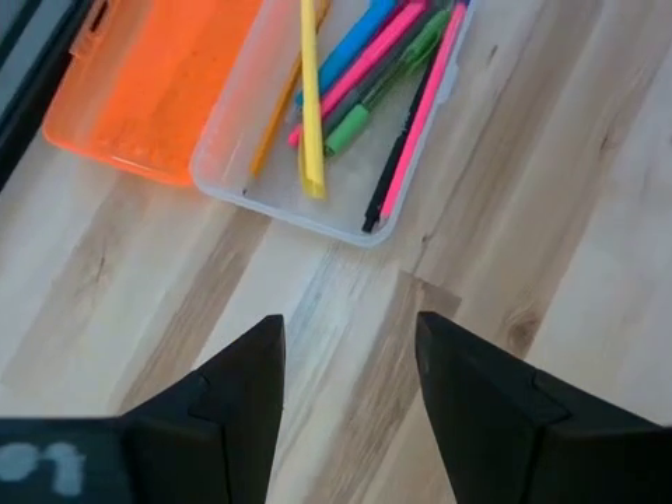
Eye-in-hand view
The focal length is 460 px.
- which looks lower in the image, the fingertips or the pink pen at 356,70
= the fingertips
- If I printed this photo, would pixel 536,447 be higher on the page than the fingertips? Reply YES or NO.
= NO
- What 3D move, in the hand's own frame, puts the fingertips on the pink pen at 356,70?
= 1.7 cm to the right, 6.9 cm up, 22.6 cm forward
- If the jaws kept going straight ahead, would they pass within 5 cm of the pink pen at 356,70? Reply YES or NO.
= NO
